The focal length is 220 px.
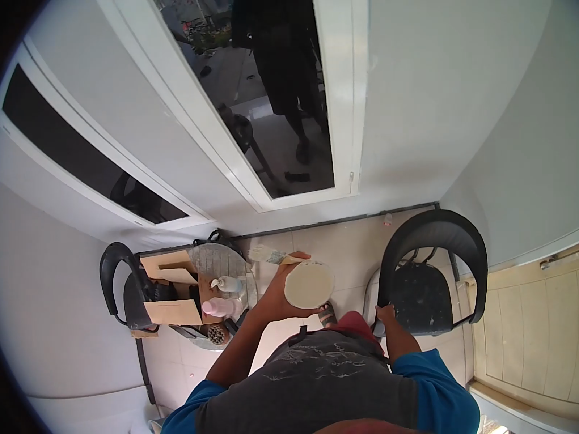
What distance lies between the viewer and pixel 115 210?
1.069m

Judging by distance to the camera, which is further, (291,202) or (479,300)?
(291,202)

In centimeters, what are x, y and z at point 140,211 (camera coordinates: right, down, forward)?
(-133.4, -4.6, 165.4)

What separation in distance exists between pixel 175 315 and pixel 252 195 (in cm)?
71.3

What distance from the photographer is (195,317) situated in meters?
0.820

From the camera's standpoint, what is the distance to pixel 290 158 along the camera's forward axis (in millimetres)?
1902

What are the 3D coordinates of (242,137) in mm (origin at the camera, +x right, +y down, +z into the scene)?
(-328, -532, 1427)

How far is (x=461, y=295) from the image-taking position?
120.6 cm

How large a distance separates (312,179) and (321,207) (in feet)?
1.744

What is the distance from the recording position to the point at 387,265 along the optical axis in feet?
2.707

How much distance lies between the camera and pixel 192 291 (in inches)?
38.62

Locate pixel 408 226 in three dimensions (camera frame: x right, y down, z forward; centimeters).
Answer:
(50.8, 4.0, 86.0)

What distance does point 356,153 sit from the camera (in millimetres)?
883

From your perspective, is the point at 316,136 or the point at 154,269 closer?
the point at 154,269

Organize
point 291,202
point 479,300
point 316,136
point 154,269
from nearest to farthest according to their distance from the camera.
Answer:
1. point 479,300
2. point 154,269
3. point 291,202
4. point 316,136

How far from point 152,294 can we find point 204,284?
31.1cm

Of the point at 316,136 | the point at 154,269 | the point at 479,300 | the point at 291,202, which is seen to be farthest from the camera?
the point at 316,136

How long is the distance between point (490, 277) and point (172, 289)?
70.17 inches

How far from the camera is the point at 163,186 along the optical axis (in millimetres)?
941

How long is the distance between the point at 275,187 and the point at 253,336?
5.192 feet

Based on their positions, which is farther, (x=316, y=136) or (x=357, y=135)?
(x=316, y=136)

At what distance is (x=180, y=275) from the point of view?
898mm

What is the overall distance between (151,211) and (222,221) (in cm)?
88.8
